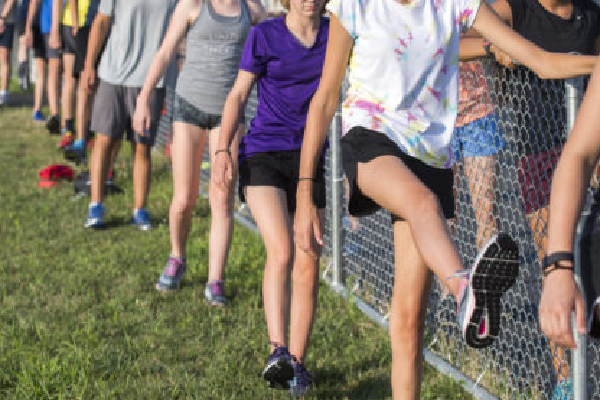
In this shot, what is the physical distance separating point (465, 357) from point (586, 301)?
2.49 meters

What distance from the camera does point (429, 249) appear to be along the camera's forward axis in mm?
3512

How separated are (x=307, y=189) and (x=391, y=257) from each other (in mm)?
2473

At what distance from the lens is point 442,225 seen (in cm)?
356

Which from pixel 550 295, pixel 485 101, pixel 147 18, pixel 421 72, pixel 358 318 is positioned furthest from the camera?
pixel 147 18

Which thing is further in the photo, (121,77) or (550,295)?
(121,77)

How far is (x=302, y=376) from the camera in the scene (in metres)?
5.01

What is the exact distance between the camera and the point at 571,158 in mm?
2817

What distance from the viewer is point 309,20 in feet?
16.9

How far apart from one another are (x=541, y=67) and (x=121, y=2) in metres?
4.78

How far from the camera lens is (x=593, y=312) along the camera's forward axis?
2867mm

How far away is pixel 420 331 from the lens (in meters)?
3.92

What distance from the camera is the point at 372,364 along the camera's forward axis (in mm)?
5412

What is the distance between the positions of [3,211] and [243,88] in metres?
4.26

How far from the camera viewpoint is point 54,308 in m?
6.31

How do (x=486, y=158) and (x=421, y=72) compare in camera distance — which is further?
(x=486, y=158)

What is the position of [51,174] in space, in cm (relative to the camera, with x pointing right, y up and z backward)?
(-214, 23, -1007)

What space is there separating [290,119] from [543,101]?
1.30m

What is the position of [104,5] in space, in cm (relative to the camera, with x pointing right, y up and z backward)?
(-136, 135, -805)

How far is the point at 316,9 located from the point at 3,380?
6.98 ft

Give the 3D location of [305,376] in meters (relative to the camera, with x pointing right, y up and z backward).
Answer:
(0.02, -0.76, -5.02)

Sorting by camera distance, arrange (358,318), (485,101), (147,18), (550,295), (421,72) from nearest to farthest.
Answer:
(550,295)
(421,72)
(485,101)
(358,318)
(147,18)

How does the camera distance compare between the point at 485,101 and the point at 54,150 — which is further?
the point at 54,150
